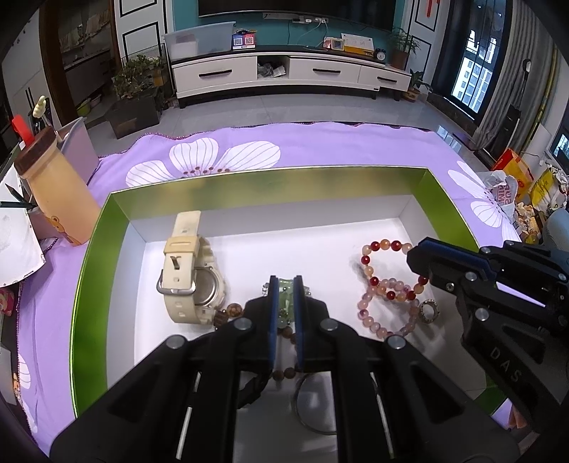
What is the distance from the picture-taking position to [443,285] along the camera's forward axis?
0.094m

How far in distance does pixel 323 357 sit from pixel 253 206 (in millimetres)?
127

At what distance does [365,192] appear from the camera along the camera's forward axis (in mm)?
177

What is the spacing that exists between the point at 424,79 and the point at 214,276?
9.476 ft

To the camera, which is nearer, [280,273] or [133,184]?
[280,273]

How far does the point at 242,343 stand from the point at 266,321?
0.015 metres

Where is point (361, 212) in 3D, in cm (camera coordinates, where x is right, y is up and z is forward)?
(7.3, 1.3, 19.9)

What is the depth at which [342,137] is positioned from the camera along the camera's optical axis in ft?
1.046

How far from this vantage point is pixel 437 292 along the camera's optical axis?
15.9 centimetres

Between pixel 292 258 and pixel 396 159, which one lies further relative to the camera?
pixel 396 159

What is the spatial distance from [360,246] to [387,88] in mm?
2218

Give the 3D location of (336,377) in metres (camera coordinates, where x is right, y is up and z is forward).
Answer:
(0.016, -0.047, 0.054)

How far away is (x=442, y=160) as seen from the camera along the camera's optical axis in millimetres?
316

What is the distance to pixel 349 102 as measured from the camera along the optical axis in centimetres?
152.5

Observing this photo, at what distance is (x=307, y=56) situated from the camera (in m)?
1.238

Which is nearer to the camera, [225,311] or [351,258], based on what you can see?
[225,311]

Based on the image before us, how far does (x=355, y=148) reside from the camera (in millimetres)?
301
